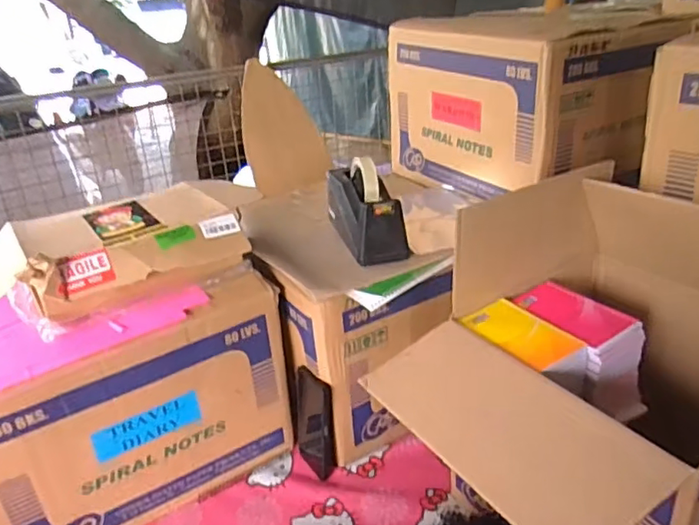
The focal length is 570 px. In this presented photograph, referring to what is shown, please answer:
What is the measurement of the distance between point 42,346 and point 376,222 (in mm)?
442

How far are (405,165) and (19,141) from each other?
1.199 meters

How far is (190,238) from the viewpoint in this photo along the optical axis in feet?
2.440

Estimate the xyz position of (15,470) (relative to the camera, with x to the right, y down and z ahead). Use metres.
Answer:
(-0.391, 0.244, 0.671)

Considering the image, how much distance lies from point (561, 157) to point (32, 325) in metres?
0.764

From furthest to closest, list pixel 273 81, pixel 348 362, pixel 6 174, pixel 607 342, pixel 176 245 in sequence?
pixel 273 81
pixel 6 174
pixel 348 362
pixel 176 245
pixel 607 342

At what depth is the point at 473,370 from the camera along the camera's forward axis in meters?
0.595

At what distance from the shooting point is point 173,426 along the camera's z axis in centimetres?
76.8

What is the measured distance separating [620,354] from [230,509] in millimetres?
565

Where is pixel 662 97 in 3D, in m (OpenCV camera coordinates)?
(0.368, -0.194, 0.665)

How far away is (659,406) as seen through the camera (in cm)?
79.8

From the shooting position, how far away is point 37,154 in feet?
5.575

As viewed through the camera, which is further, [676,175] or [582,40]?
[582,40]

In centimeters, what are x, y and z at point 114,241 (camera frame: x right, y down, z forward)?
(-29.9, -2.6, 72.7)

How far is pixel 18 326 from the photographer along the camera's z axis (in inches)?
27.23

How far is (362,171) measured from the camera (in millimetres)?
844

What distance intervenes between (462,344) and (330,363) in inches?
8.90

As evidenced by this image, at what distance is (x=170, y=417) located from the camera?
2.497 feet

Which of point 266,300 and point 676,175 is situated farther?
point 266,300

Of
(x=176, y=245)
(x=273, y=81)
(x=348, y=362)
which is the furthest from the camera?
(x=273, y=81)

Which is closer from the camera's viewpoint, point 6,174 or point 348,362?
point 348,362

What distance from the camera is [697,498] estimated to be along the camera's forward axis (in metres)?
0.470

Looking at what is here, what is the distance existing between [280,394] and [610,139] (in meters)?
0.653
